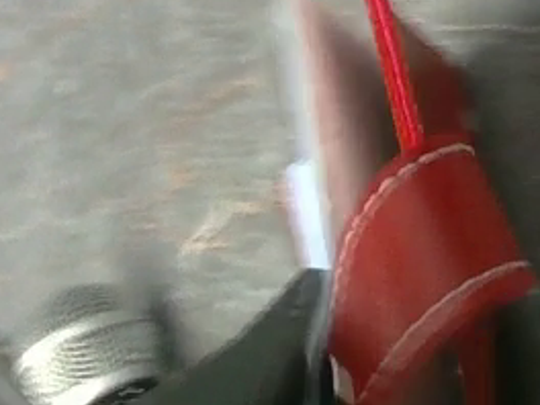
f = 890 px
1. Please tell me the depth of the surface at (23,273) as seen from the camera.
The surface at (23,273) sits about 50.6 centimeters away.
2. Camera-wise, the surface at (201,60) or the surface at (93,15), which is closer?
The surface at (201,60), by the look of it.
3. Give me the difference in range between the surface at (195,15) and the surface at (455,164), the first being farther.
I'd say 17.2 centimeters.
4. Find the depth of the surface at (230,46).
It's roughly 28.7 centimeters from the lens.
